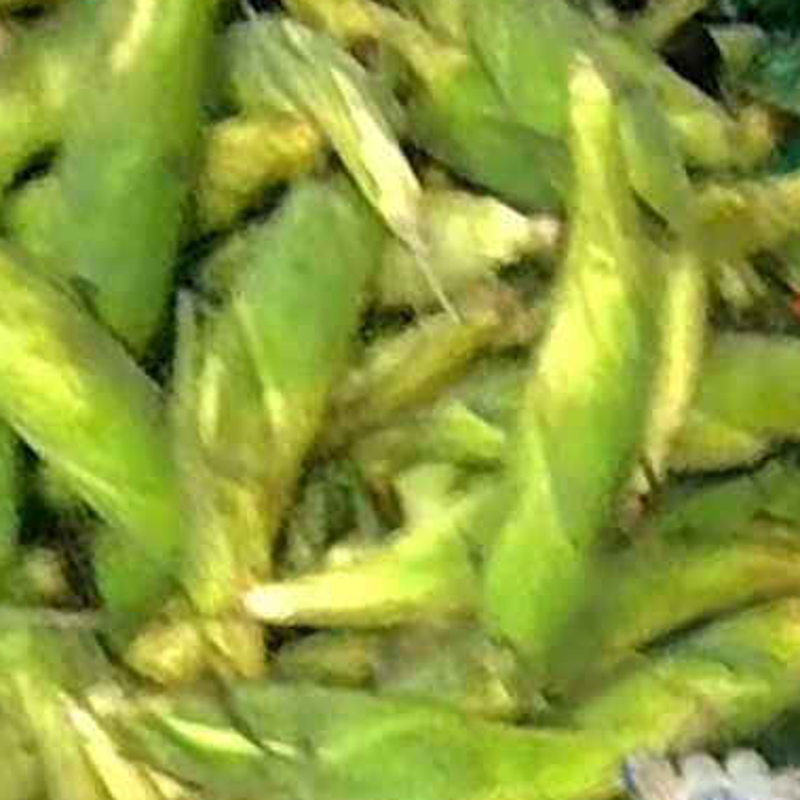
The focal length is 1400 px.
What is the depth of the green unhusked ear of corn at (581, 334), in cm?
77.7
